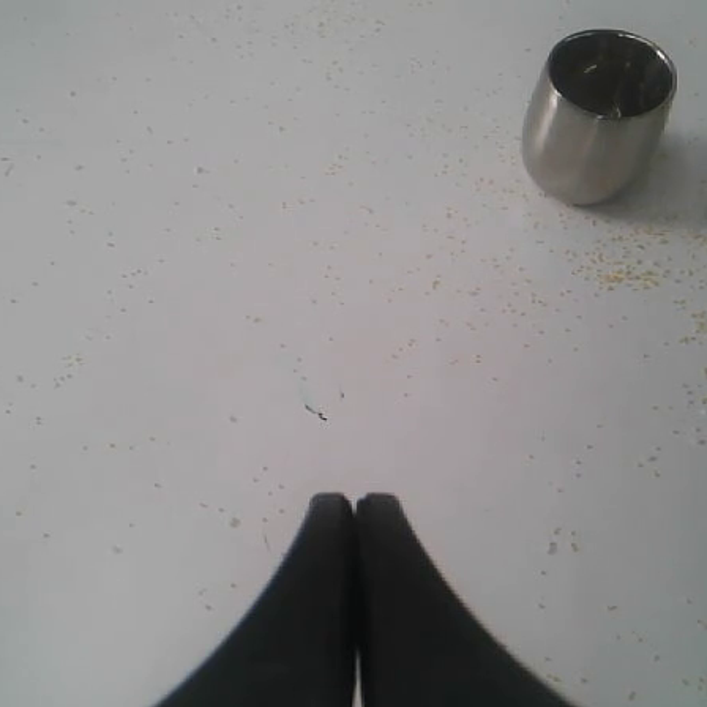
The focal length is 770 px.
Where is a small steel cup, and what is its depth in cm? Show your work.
Location: (605, 90)
Opposite edges: (534, 92), (657, 141)
Size in pixels = √((657 - 534)² + (141 - 92)²) = 132 px
True size ≈ 6.9 cm
Distance from the camera = focal length × true size / size in pixels = 770 × 6.9 / 132 = 40.2 cm
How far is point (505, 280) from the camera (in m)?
0.437
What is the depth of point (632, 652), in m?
0.340
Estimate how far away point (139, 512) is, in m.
0.376
